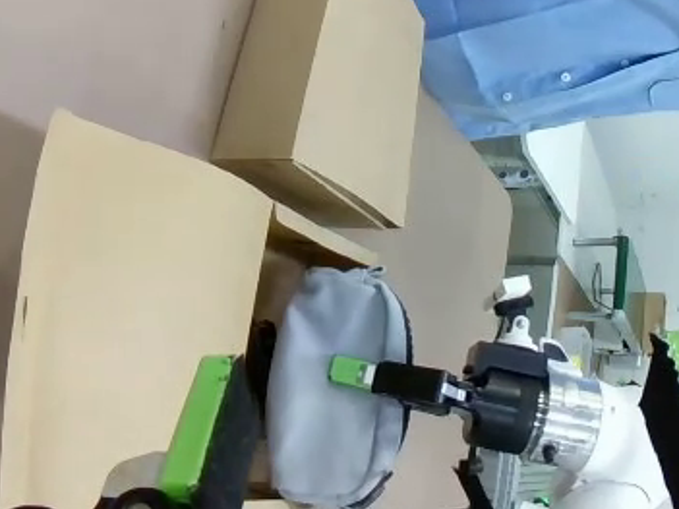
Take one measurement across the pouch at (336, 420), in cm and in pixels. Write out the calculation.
Actual size ≈ 20.2 cm
Endpoints: (334, 507), (342, 273)
Apparent size = √((342 - 334)² + (507 - 273)²) = 234 px
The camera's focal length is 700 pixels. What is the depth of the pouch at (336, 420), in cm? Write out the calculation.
Distance from the camera = focal length · actual size / apparent size = 700 · 20.2 / 234 = 60.4 cm
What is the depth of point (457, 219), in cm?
109.7
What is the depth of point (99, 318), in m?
0.38
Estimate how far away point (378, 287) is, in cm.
60.5
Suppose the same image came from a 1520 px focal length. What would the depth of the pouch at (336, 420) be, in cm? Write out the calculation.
Distance from the camera = focal length · actual size / apparent size = 1520 · 20.2 / 234 = 131.2 cm
